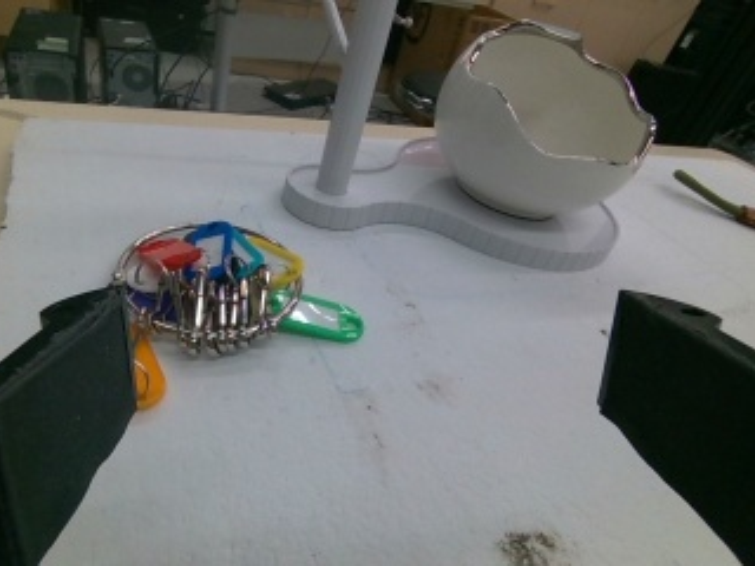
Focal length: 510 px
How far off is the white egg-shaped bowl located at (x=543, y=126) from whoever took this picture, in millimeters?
385 mm

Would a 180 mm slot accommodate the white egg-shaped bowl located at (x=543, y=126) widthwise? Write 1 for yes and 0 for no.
1

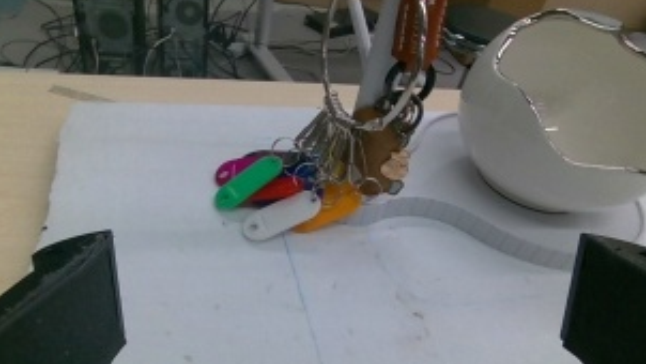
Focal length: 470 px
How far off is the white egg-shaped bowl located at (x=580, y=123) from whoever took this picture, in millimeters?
339 mm

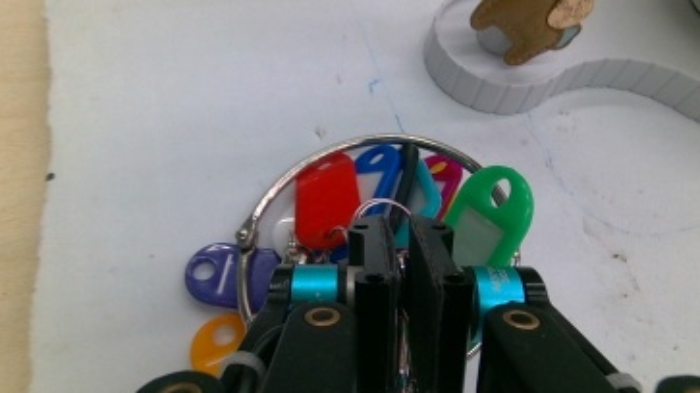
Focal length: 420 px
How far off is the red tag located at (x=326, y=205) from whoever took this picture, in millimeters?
132 mm

